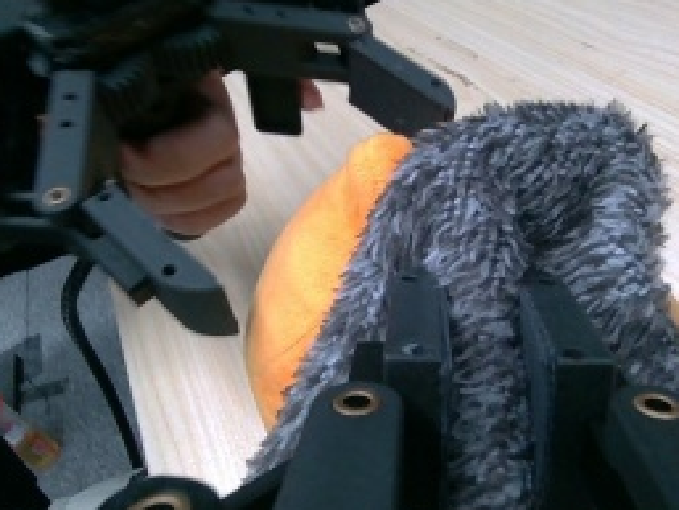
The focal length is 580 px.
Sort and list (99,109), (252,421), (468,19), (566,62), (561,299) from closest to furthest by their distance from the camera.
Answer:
(561,299) < (99,109) < (252,421) < (566,62) < (468,19)

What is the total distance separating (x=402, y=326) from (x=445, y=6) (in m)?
0.472

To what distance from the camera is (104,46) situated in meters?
0.178

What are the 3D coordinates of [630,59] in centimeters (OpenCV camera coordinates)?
(18.5, -12.5, 34.5)

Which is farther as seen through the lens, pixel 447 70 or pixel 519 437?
pixel 447 70

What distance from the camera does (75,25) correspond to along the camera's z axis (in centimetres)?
17.9

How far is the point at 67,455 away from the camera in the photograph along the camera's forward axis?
3.806 feet

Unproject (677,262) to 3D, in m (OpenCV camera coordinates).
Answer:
(0.145, 0.003, 0.230)

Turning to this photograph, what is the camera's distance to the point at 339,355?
93mm

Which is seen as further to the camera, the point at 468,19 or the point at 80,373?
the point at 80,373

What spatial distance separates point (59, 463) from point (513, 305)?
1.261 meters

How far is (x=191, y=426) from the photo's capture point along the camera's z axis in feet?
0.847

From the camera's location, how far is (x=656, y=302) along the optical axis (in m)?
0.087

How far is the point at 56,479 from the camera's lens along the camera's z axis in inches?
44.39

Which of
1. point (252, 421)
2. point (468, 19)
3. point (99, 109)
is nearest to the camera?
point (99, 109)

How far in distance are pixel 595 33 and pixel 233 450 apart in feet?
1.148

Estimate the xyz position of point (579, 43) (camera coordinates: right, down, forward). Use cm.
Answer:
(16.5, -14.5, 37.7)

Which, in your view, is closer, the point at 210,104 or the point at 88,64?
the point at 88,64

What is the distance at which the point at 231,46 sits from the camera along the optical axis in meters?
0.192

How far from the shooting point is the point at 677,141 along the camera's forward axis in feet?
0.919

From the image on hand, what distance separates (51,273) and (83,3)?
1.603 m

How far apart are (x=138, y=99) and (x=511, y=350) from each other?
0.479 feet

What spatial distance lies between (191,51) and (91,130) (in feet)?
0.152
